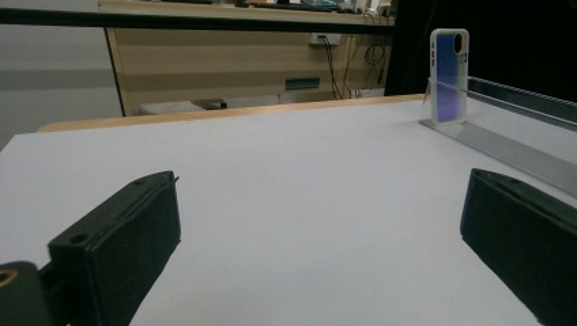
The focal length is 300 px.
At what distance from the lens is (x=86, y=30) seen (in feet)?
3.75

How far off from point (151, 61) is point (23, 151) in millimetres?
1127

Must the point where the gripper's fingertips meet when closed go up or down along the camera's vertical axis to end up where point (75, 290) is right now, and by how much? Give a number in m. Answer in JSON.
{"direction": "down", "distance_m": 0.017}

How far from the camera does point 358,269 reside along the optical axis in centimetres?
20.9

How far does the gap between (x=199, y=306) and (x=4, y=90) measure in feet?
4.75

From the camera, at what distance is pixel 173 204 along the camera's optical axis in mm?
88

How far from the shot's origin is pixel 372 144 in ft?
1.31

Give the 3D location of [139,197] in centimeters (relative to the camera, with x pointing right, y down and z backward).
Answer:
(-3.8, 0.9, -7.4)

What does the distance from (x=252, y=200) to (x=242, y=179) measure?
37 mm

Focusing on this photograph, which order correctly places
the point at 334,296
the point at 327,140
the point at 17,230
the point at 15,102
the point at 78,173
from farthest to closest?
the point at 15,102, the point at 327,140, the point at 78,173, the point at 17,230, the point at 334,296

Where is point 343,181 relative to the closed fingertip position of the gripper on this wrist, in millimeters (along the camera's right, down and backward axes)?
(48, 12, -200)

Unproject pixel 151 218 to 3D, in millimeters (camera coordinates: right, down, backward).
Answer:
(-35, 14, -76)

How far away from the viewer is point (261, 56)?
1499 mm

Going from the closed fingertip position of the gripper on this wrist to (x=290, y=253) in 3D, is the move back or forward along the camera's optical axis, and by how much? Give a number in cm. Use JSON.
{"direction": "forward", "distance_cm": 10.5}

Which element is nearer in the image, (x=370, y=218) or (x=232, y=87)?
(x=370, y=218)

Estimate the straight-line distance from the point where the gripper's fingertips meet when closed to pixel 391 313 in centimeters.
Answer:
12.0

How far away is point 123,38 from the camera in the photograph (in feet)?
4.02

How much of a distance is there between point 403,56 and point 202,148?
4.592 ft

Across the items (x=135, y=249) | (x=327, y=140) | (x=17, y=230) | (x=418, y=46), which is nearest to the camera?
(x=135, y=249)

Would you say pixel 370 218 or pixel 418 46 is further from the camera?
pixel 418 46

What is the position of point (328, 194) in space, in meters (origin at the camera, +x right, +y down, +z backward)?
(0.038, 0.031, -0.290)

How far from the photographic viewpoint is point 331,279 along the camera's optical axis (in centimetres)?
20.0

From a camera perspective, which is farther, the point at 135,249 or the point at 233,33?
the point at 233,33

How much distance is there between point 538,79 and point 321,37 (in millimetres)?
958

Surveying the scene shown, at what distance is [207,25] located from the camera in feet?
3.41

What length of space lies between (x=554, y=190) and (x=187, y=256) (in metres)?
0.38

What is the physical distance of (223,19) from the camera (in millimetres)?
1052
